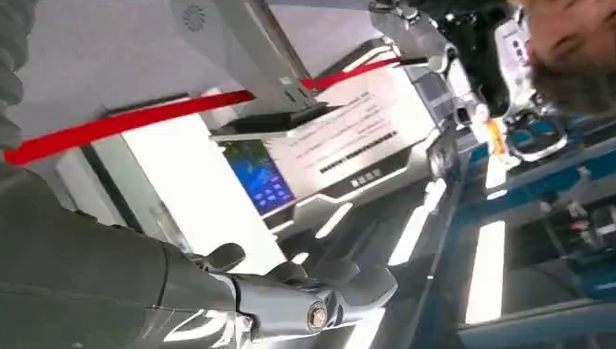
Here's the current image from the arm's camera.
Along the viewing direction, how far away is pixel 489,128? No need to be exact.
1.9 meters
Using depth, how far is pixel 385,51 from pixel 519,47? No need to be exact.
6.1 meters
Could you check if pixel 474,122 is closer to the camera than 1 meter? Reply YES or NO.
NO
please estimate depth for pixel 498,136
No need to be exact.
1.9 meters
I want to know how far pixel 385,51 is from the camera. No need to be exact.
7.6 meters
